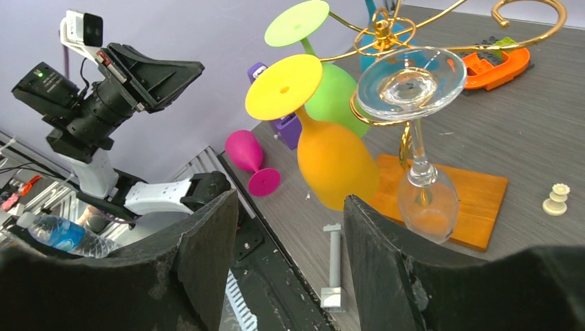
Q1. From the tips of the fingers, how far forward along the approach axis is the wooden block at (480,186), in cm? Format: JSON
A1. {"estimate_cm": 18.5}

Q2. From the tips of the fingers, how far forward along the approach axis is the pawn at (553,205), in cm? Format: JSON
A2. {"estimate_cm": 13.5}

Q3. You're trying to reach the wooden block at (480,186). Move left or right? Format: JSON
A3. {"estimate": "right"}

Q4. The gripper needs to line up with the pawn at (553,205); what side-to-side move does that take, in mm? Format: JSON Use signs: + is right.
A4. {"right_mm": 358}

